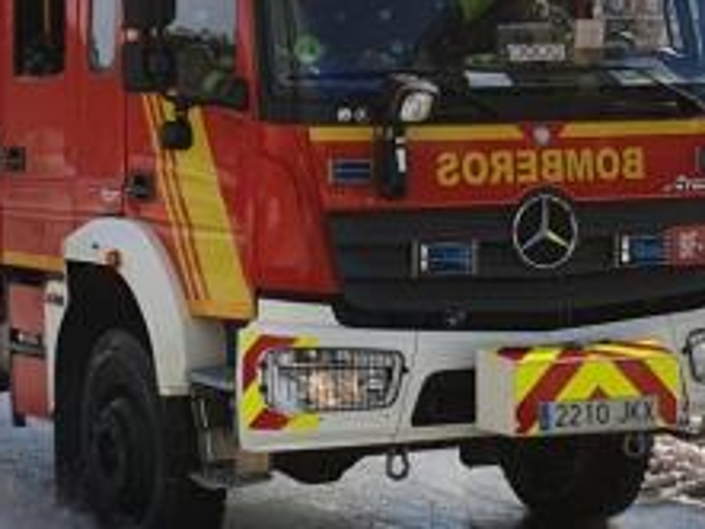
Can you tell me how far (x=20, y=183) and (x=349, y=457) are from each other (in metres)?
2.19

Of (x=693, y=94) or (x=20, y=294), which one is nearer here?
(x=693, y=94)

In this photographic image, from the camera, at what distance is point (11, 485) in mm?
9384

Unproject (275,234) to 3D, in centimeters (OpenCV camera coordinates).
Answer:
(-26, -10, 653)

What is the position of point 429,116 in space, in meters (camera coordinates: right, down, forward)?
(0.26, -0.50, 6.53)

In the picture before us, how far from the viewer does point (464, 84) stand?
21.8 ft

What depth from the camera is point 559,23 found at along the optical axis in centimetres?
690

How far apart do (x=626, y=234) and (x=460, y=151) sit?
755mm

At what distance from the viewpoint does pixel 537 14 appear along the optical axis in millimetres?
6856

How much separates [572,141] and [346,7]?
92cm

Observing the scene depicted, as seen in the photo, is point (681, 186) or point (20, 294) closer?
point (681, 186)

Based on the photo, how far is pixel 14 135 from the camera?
8.40m

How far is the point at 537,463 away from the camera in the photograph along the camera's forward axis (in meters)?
8.44

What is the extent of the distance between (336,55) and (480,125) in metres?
0.55

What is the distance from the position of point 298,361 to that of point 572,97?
1.35 metres

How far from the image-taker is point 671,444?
1025 centimetres

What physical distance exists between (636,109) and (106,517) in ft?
8.65

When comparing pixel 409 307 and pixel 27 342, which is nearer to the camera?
pixel 409 307

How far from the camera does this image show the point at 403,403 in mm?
6643

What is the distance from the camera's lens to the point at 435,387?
6.71 m

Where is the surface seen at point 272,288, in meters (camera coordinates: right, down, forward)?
(-0.27, 0.08, 6.58)
